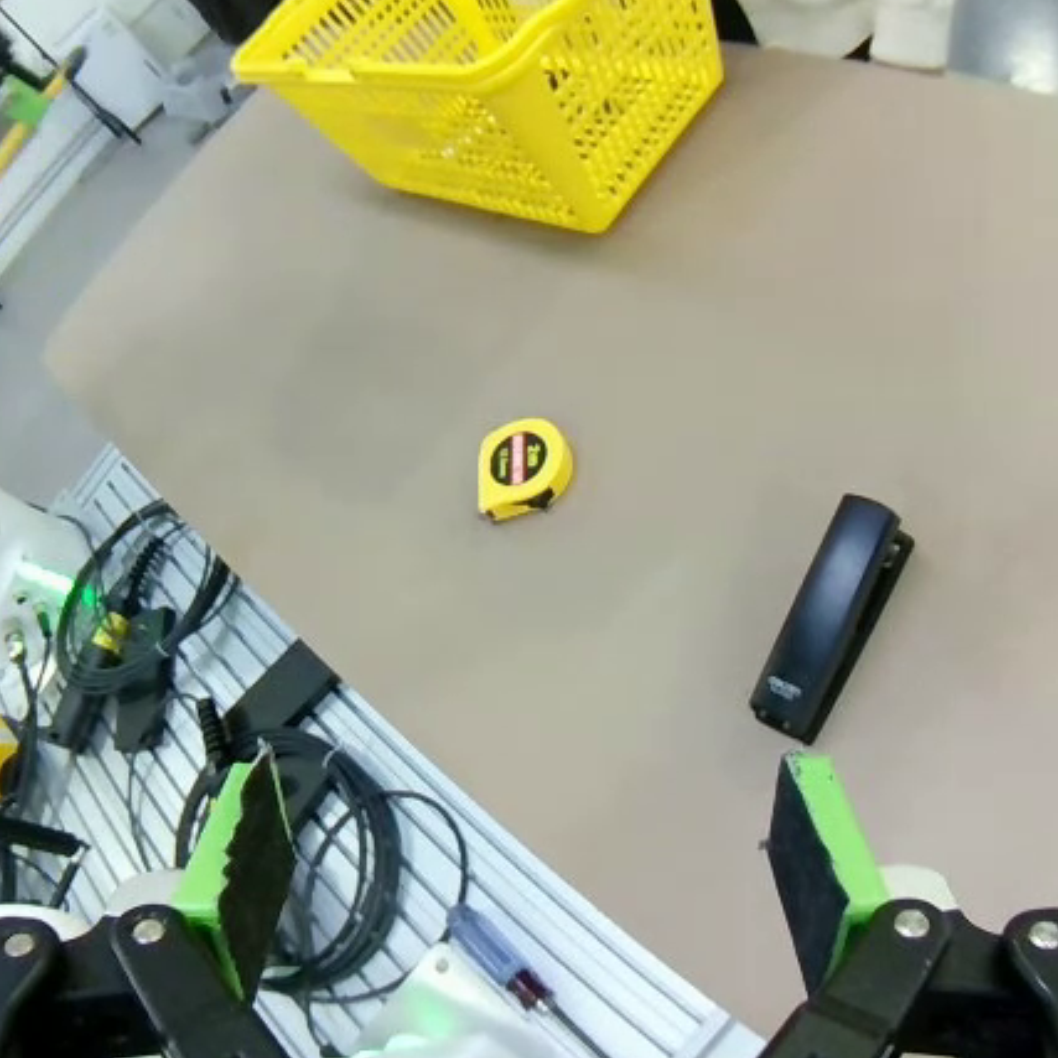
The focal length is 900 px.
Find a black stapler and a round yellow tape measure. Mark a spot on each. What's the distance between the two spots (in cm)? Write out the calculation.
Black stapler: pixel (861, 556), depth ≈ 39.0 cm
Round yellow tape measure: pixel (526, 457), depth ≈ 55.0 cm
Offset in the image plane ≈ 16.0 cm
Depth offset = 55.0 - 39.0 = 16.0 cm
Distance = √(offset in the image plane² + depth offset²) = √(16.0² + 16.0²) = 22.6 cm
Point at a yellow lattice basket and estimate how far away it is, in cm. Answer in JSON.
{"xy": [548, 97], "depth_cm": 51.4}
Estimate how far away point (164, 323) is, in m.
0.89
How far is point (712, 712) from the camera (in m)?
0.44
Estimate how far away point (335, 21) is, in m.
0.75
